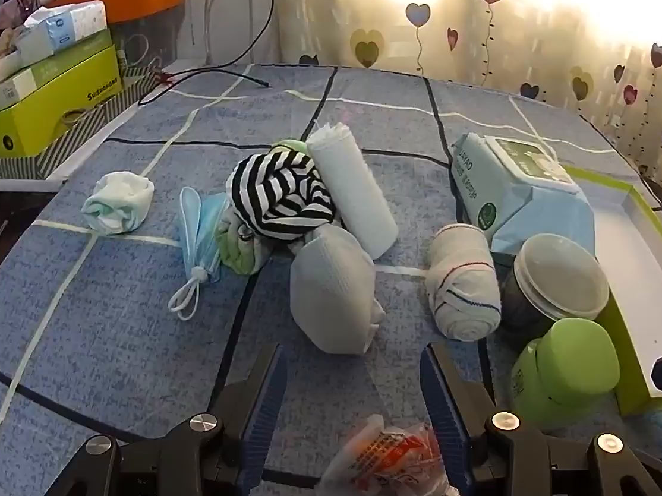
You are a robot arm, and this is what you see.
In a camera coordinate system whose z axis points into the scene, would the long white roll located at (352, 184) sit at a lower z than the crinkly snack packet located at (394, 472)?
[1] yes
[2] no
[2] no
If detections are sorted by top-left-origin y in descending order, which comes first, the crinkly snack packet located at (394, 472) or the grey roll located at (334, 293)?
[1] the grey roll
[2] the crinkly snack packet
[2] the crinkly snack packet
